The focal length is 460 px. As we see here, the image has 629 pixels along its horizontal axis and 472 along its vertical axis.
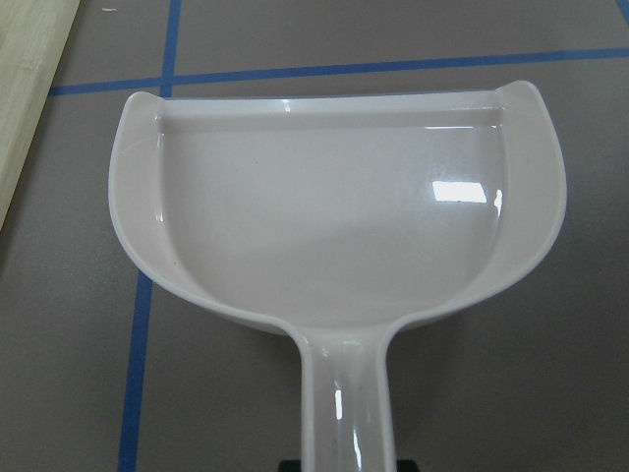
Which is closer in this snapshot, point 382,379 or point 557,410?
point 382,379

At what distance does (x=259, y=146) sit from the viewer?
0.268m

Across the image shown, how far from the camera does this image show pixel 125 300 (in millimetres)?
290

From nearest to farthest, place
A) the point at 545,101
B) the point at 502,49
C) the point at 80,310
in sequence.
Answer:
the point at 80,310 → the point at 545,101 → the point at 502,49

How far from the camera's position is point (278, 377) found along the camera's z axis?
266 millimetres

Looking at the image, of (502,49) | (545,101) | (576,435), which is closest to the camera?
(576,435)

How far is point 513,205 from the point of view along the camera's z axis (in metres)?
0.247

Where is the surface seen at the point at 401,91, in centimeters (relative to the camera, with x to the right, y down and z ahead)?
(6.7, -11.4, 35.4)

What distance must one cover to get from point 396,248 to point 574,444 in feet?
0.466

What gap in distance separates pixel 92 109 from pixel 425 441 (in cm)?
33.4

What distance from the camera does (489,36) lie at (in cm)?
37.6

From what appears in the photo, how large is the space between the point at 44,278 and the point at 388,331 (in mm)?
249

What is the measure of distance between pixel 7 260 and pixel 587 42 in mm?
465

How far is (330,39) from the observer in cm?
38.1

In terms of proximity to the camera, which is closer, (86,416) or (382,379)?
(382,379)

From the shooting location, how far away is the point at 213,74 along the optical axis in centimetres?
36.9

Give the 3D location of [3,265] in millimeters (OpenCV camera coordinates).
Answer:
(-207, 18, 303)

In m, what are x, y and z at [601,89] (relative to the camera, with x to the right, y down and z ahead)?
(0.219, -0.114, 0.347)

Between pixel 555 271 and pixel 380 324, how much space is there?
18.2 centimetres

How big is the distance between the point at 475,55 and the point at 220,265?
0.272 meters

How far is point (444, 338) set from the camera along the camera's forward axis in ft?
0.889

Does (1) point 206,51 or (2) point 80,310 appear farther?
(1) point 206,51

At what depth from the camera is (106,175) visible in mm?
332
